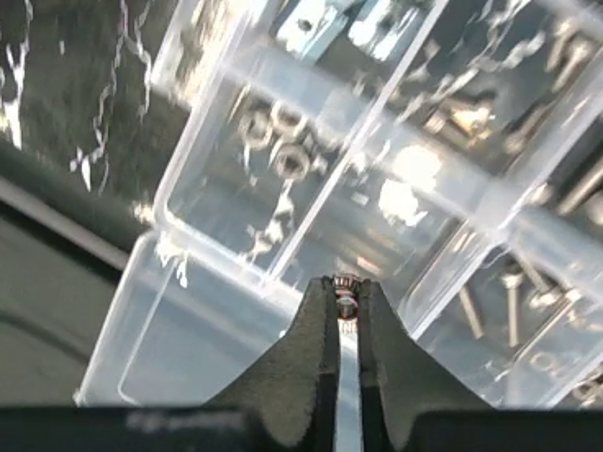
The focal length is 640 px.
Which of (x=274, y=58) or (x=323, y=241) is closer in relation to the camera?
(x=274, y=58)

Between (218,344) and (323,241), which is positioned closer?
(323,241)

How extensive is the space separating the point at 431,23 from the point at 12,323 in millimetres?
248

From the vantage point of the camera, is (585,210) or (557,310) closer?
(585,210)

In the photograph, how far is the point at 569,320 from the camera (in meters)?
0.236

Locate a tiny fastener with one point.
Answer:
(344, 287)

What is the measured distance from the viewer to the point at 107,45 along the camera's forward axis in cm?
24.4

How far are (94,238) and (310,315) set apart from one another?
0.651ft

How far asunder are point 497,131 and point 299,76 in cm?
6.9

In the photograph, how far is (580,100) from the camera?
19.2 centimetres

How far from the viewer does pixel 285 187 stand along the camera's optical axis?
24.9cm

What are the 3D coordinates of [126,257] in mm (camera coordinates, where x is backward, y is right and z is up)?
(-297, -78, -14)

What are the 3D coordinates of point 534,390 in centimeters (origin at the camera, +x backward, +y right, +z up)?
(-24.3, 9.1, -6.4)

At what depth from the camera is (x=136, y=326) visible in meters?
0.283

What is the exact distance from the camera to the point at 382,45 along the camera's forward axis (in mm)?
210

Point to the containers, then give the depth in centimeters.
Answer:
(207,198), 25.5 centimeters

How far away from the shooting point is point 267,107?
23.3 cm

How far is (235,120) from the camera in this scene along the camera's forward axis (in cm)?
24.1

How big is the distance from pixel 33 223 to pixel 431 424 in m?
0.293
